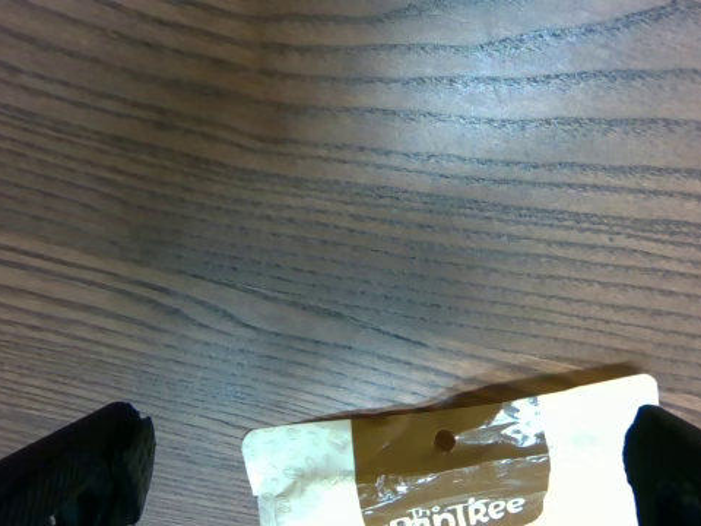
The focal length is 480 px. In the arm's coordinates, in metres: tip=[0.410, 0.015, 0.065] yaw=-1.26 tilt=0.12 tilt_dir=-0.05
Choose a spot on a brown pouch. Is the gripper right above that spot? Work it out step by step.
Brown pouch: pixel (511, 462)
Where the gripper would land: (361, 293)
Offset right in the image: about 0.055 m
Offset up in the image: about -0.062 m
Image right, in the arm's axes = (cos(yaw), sin(yaw)) = (cos(-1.26), sin(-1.26)) = (0.306, -0.952)
Image up, in the arm's axes = (-sin(yaw), cos(yaw)) = (0.952, 0.306)
Move = offset right * image right + offset up * image up = 0.055 * (0.306, -0.952) + (-0.062) * (0.952, 0.306) = (-0.042, -0.071) m
Goal = tip + move = (0.410, 0.015) + (-0.042, -0.071) = (0.368, -0.056) m
Distance to move = sqrt((-0.042)^2 + (-0.071)^2) = 0.082 m
Lined up (within 0.02 m)? 0.082 >= 0.02, so no
